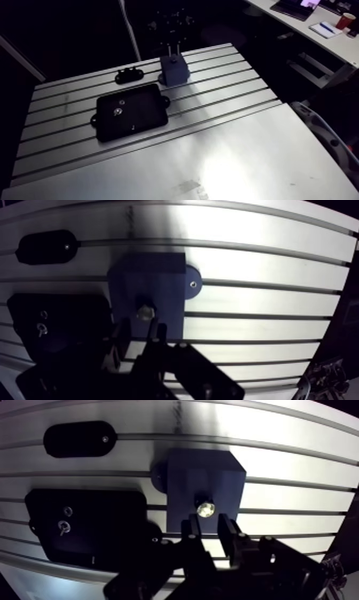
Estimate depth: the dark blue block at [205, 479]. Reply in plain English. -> Relative to the camera, the dark blue block at [205, 479] sits at a depth of 18.7 cm.
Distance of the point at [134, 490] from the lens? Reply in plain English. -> The estimated depth of the point at [134, 490] from the camera is 27.5 cm.
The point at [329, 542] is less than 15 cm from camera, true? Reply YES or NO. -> NO
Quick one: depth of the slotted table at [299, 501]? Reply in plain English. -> In camera coordinates, the slotted table at [299, 501] has a depth of 27.5 cm.
